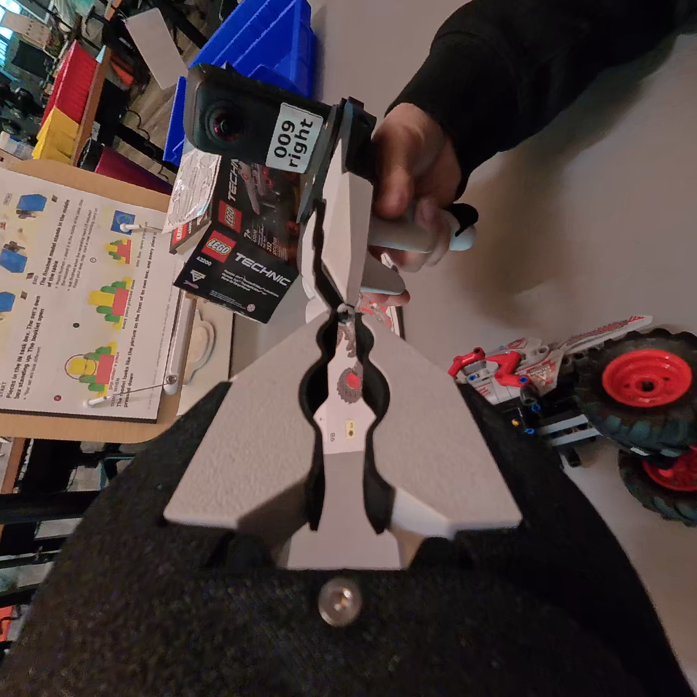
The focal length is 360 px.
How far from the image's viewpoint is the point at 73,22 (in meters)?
3.122

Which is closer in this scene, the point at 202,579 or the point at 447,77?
the point at 202,579

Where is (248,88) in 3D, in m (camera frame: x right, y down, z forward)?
(-0.059, -0.151, 0.212)

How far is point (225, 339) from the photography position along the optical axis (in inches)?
22.69

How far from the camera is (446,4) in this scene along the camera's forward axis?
45.8 centimetres

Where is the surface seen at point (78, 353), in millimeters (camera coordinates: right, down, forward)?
(-317, 7, 418)

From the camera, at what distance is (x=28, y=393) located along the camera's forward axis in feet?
1.275

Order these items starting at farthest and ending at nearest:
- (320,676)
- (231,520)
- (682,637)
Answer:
1. (682,637)
2. (231,520)
3. (320,676)

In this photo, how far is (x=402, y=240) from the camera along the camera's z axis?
0.183m

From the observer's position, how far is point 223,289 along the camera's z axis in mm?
458

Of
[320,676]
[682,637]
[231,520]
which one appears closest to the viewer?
[320,676]

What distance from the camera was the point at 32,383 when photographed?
1.287 ft

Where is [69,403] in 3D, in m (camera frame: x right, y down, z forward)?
(-0.317, 0.062, 0.402)

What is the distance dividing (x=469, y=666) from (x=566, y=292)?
306 mm

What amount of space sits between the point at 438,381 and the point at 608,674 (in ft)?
0.207

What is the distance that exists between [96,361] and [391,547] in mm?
390

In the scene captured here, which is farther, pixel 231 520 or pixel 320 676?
pixel 231 520

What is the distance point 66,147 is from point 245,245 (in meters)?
1.860

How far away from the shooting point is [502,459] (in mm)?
76

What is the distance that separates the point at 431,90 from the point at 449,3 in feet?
1.108

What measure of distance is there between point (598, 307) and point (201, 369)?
1.778ft

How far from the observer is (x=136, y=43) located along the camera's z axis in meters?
2.637
